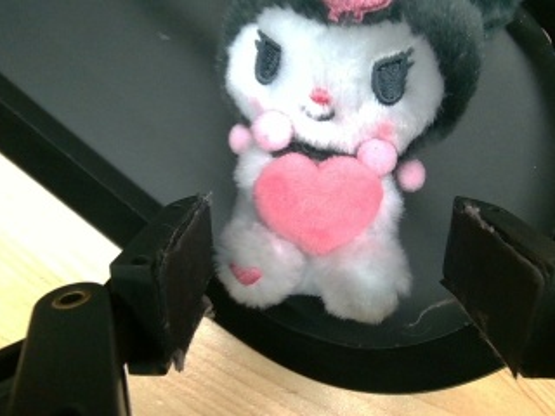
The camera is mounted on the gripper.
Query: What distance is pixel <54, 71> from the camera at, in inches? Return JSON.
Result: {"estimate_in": 6}
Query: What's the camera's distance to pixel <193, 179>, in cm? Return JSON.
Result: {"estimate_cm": 14}
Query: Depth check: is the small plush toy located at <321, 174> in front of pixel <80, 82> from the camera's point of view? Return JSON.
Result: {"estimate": true}
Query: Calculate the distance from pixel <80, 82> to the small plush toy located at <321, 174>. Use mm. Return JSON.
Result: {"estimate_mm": 102}
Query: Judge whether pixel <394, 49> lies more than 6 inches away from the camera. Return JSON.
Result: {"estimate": false}
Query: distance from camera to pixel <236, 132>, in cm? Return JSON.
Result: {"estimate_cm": 11}
